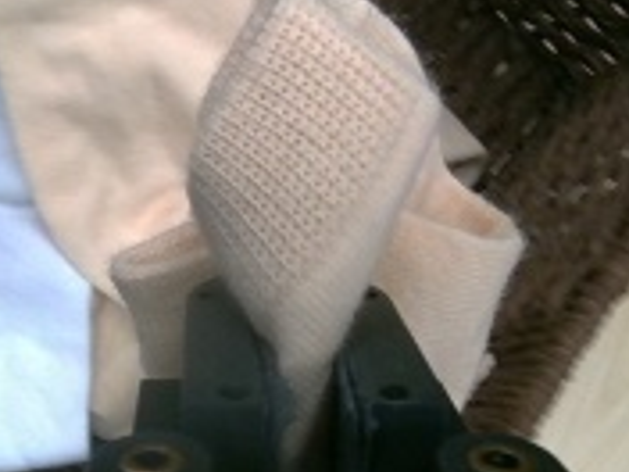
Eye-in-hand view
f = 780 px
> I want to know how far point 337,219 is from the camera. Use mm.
90 mm
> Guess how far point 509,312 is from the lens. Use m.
0.216 m
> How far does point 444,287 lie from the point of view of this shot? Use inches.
4.7 in
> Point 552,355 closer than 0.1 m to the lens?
No
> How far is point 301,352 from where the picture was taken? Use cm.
9.1 cm
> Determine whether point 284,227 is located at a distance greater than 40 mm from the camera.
Yes
